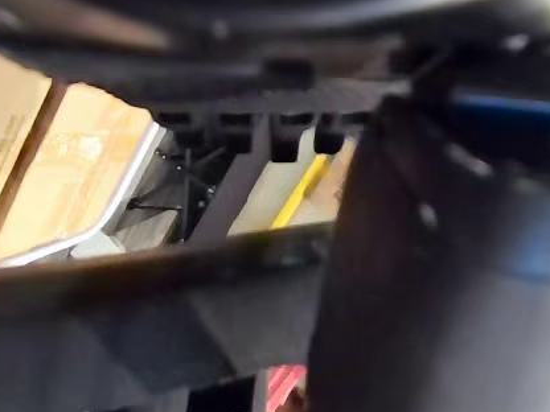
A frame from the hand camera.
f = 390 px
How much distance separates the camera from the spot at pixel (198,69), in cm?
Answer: ~5.8 centimeters
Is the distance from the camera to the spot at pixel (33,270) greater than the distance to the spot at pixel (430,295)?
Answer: yep
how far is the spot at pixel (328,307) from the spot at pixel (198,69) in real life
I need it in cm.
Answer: ~4.8 centimeters
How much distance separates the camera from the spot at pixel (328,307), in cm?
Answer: ~7.5 centimeters
